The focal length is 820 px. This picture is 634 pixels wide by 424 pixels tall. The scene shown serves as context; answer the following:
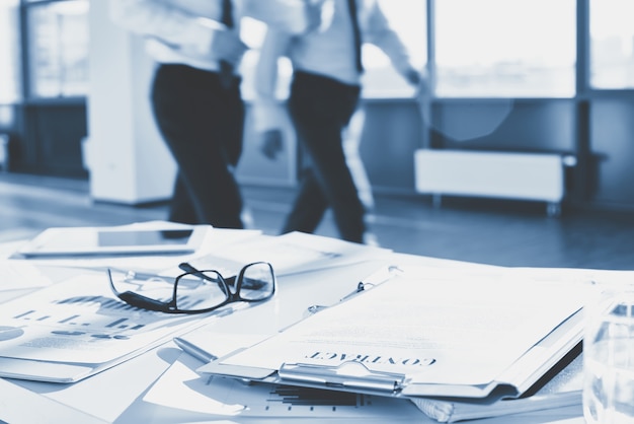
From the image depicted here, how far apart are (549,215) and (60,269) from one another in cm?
469

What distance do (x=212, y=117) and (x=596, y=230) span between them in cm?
314

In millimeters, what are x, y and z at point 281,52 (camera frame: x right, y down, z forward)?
(-124, -551, 2824)

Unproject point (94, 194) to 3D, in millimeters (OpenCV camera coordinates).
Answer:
(-1787, -142, 6570)

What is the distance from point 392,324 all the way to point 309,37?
2.16 m

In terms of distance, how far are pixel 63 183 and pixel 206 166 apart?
612 cm

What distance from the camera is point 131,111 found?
606 centimetres

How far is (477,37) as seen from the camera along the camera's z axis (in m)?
6.11

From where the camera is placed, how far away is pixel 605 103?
5574 mm

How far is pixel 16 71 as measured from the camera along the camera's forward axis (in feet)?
31.4

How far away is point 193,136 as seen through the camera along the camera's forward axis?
239cm

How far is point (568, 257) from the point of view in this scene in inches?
161

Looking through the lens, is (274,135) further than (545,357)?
Yes

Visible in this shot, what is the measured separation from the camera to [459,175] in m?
6.05

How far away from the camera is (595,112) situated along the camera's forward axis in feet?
18.5

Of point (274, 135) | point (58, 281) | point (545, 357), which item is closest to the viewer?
point (545, 357)

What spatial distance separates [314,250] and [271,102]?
5.35 ft

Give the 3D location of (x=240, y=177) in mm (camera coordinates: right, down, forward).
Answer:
(-725, -331, 7750)

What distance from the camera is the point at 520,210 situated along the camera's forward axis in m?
5.75

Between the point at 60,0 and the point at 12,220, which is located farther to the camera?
the point at 60,0

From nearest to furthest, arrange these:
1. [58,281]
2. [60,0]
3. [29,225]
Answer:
[58,281] → [29,225] → [60,0]

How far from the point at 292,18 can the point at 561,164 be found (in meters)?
3.36

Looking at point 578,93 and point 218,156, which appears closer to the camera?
point 218,156
